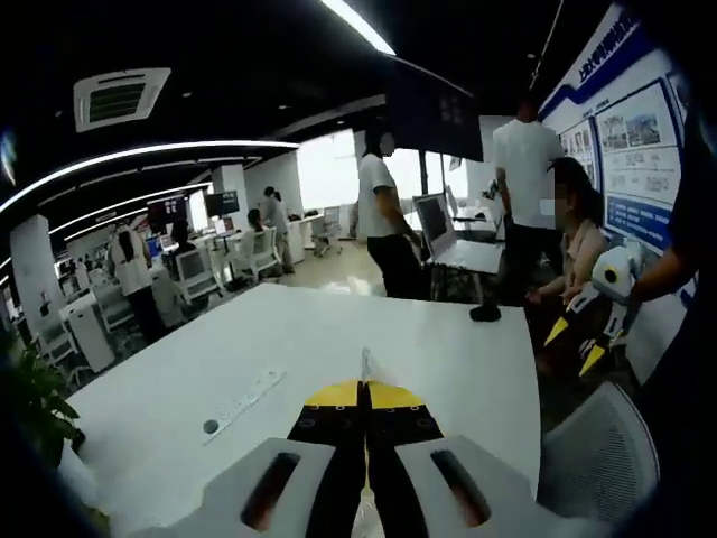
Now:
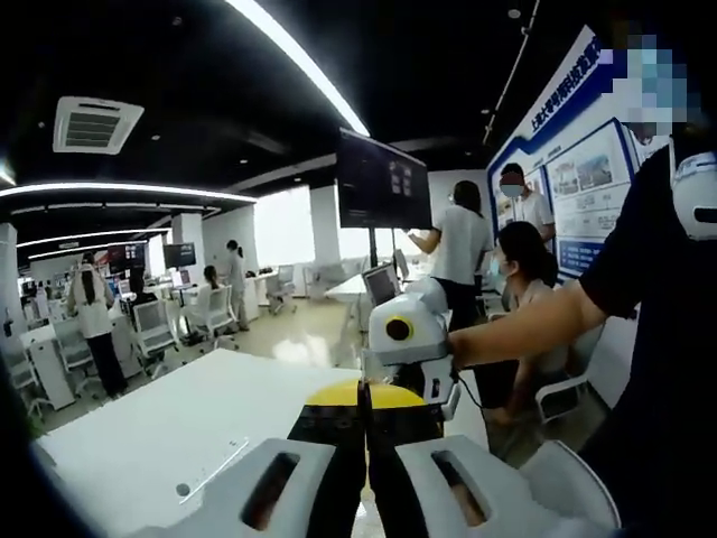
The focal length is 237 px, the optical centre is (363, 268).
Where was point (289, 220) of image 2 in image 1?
[333, 164]
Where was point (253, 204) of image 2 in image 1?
[296, 150]
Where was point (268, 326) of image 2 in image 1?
[313, 267]
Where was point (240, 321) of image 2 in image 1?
[285, 263]
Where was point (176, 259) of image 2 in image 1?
[218, 207]
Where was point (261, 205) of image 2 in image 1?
[304, 151]
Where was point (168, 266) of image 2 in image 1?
[211, 215]
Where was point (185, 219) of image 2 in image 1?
[225, 170]
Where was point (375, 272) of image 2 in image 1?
[426, 199]
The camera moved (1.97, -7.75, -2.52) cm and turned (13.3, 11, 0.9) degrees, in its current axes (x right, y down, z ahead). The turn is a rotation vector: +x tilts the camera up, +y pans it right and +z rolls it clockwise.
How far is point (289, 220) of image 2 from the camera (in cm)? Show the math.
Match in image 1: (333, 164)
Lens distortion: too large to triangulate
Depth ≈ 527.1 cm
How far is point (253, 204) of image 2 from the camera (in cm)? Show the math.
Match in image 1: (296, 150)
Lens distortion: too large to triangulate
Depth ≈ 541.2 cm
